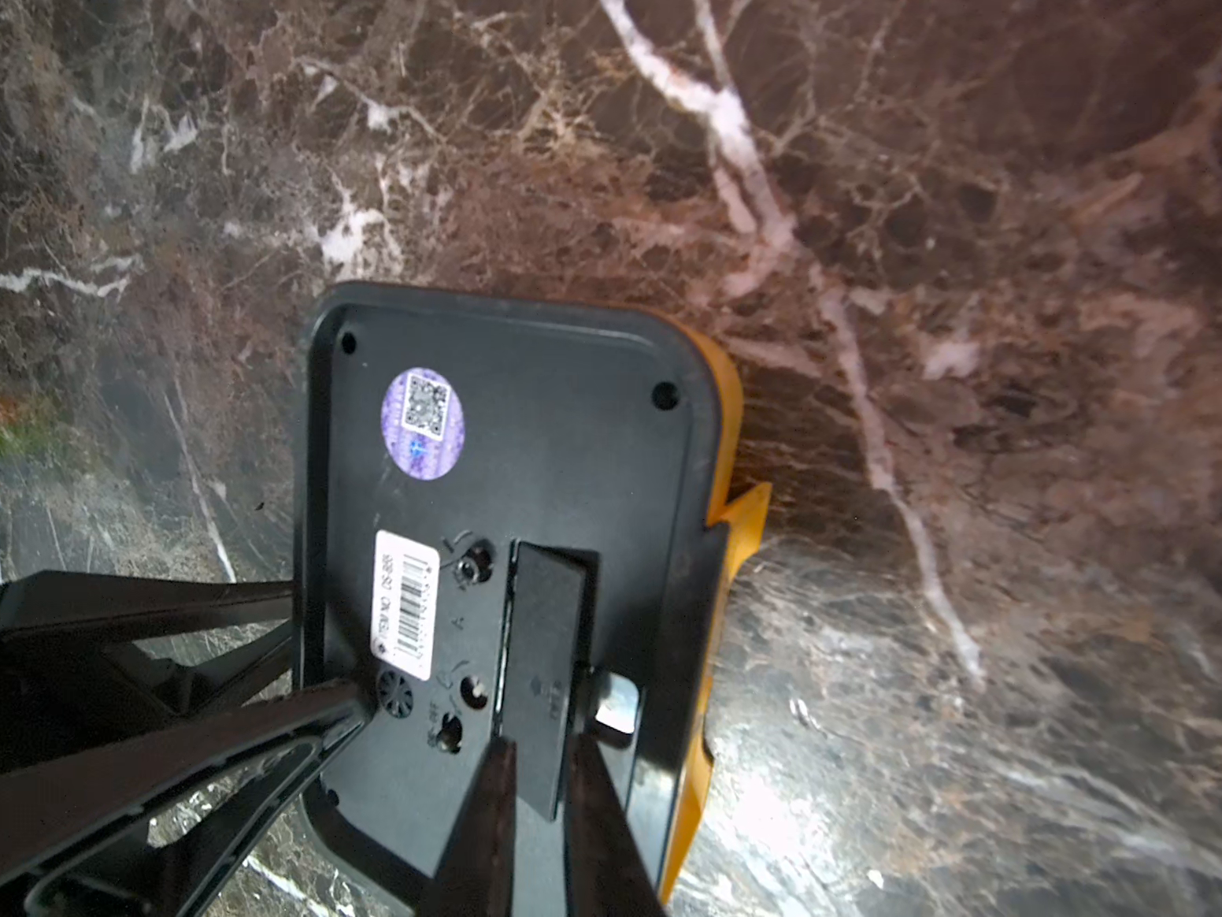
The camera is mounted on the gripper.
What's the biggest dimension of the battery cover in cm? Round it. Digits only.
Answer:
5
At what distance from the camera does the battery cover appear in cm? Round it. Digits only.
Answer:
11
